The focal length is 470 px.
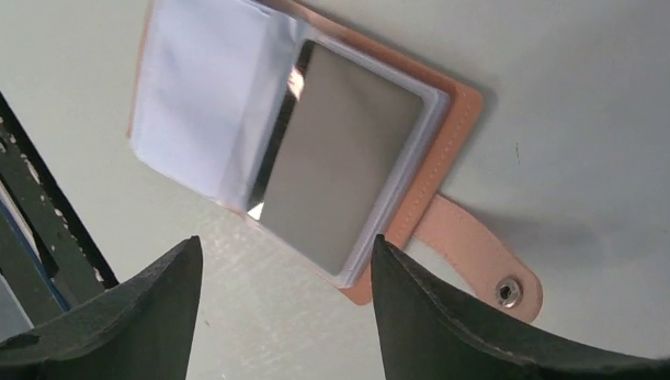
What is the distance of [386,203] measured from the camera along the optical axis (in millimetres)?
189

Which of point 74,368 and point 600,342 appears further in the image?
point 600,342

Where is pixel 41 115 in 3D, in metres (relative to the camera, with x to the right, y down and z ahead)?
(-0.194, -0.049, 0.294)

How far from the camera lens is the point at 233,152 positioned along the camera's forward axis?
215 millimetres

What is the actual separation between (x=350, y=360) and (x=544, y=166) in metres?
0.128

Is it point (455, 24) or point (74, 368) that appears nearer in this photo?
point (74, 368)

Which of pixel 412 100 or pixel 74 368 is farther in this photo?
pixel 412 100

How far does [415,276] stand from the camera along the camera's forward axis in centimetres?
11.1

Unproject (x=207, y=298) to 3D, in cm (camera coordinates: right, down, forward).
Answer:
(-7.4, 6.2, 26.7)

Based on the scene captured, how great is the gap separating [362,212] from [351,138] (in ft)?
0.100

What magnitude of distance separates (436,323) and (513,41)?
0.373ft

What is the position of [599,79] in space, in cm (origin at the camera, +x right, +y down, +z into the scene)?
(8.2, -3.4, 15.6)

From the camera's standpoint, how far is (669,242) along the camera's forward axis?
16.0 centimetres

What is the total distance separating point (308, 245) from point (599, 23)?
0.438 ft

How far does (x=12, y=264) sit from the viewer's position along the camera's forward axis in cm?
35.4

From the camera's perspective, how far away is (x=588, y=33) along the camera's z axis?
154 mm

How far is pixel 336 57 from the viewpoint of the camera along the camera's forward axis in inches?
7.07

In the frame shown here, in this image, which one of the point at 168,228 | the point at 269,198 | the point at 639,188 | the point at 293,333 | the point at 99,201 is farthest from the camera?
the point at 99,201

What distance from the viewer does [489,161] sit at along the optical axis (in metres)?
0.177

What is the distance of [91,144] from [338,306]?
181 millimetres

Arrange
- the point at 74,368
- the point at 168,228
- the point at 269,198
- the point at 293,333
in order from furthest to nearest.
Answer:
the point at 168,228 → the point at 293,333 → the point at 269,198 → the point at 74,368

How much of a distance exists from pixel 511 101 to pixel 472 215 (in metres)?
0.044

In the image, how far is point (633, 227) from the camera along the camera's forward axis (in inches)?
6.41
